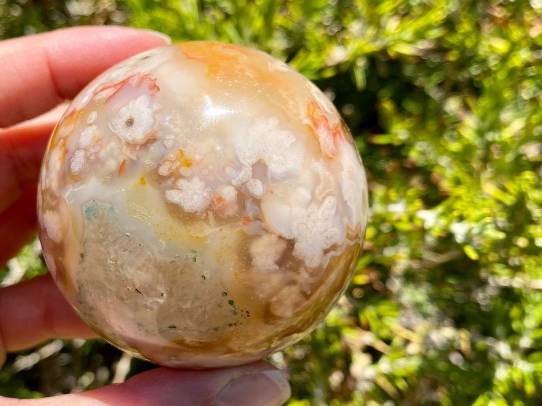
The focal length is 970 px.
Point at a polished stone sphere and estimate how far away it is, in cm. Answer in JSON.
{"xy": [203, 203], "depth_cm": 17.9}
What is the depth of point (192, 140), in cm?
18.2
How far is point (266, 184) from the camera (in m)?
0.182
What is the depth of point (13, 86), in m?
0.258
